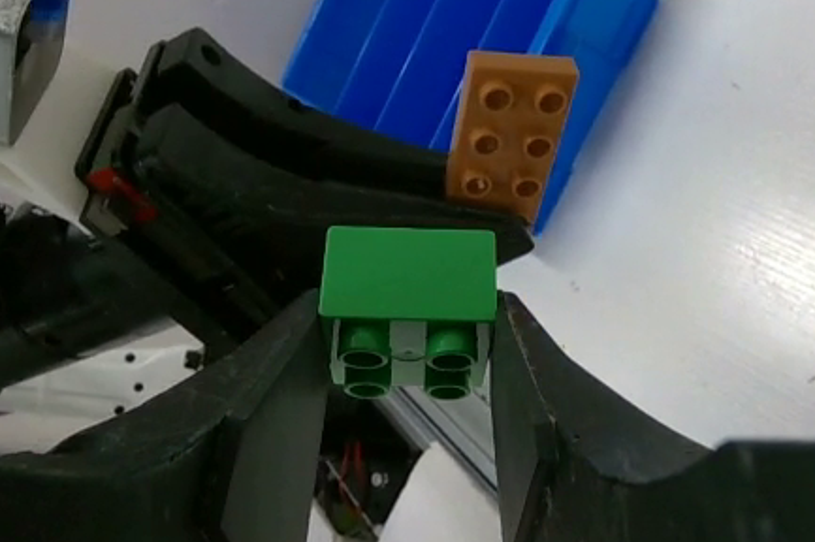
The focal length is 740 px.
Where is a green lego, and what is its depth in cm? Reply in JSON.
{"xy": [407, 294], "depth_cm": 13.6}
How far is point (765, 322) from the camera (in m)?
0.388
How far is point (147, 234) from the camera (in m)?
0.205
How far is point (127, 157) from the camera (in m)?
0.194
